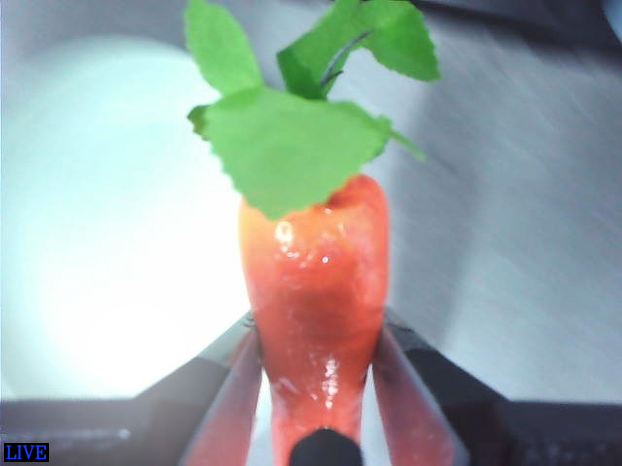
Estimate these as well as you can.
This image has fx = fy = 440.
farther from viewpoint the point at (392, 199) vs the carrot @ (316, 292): the point at (392, 199)
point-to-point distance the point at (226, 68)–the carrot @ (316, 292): 6 cm
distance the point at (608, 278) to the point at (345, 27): 17 cm
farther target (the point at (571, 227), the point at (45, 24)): the point at (45, 24)
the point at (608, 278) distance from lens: 20 cm
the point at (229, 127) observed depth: 9 cm
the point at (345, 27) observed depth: 10 cm
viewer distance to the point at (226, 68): 11 cm
